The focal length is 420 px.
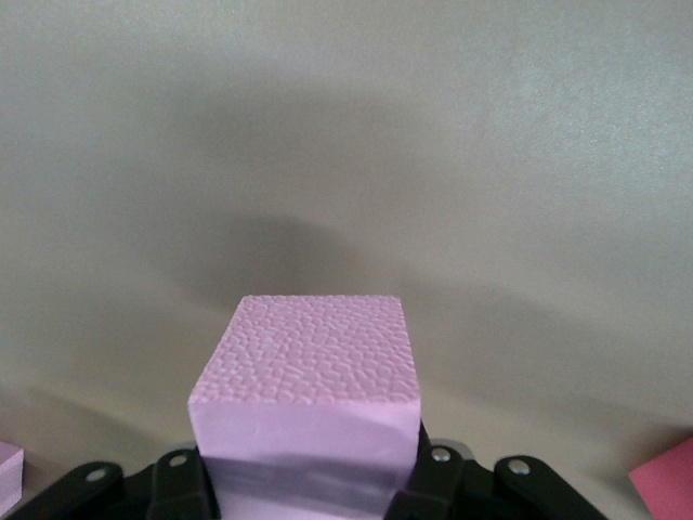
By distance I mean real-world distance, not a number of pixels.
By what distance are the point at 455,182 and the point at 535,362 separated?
0.126 metres

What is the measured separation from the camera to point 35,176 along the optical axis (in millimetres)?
277

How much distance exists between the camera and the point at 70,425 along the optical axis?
352 mm

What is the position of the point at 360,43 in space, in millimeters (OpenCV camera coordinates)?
(6, -115, 220)

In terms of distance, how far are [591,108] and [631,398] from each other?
0.591ft

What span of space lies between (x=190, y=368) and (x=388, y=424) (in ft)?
0.810

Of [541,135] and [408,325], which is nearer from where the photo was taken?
[541,135]

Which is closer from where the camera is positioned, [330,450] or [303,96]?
[330,450]

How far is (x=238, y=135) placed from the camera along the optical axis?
0.247 m

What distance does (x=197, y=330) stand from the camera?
11.73 inches

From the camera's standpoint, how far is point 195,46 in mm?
234

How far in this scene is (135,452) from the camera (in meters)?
0.351

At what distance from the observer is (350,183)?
246 millimetres

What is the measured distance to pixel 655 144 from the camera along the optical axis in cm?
21.3

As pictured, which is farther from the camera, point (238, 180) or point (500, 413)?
point (500, 413)

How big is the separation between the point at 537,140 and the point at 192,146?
0.650 feet

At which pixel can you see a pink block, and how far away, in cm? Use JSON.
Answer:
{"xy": [310, 407], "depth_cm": 10.2}

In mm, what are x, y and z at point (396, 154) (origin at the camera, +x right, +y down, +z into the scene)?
(27, -60, 236)
